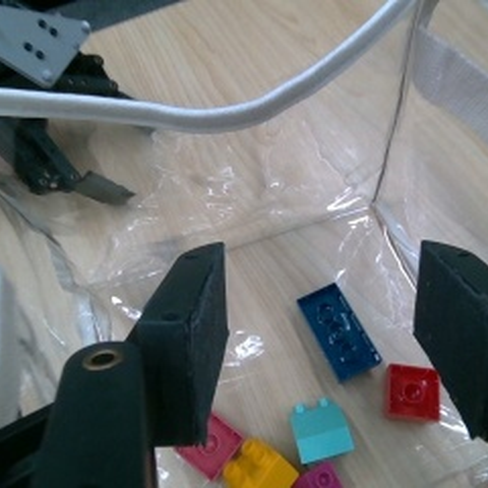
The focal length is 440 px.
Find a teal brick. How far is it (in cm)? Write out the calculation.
Location: (322, 430)
Endpoints: (293, 437), (346, 422)
Apparent size = sqrt((346 - 293)^2 + (437 - 422)^2) = 55 px
Actual size: about 3.2 cm
Depth = focal length * actual size / apparent size = 440 * 3.2 / 55 = 25.6 cm
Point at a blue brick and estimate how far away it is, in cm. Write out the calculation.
Location: (340, 332)
Endpoints: (317, 289), (360, 372)
Apparent size = sqrt((360 - 317)^2 + (372 - 289)^2) = 93 px
Actual size: about 6.3 cm
Depth = focal length * actual size / apparent size = 440 * 6.3 / 93 = 29.8 cm
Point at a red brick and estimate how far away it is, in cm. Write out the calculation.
Location: (411, 391)
Endpoints: (411, 420), (415, 367)
Apparent size = sqrt((415 - 411)^2 + (420 - 367)^2) = 53 px
Actual size: about 3.2 cm
Depth = focal length * actual size / apparent size = 440 * 3.2 / 53 = 26.6 cm
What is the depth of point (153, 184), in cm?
37.1
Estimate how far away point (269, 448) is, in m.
0.25
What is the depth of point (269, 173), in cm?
37.4
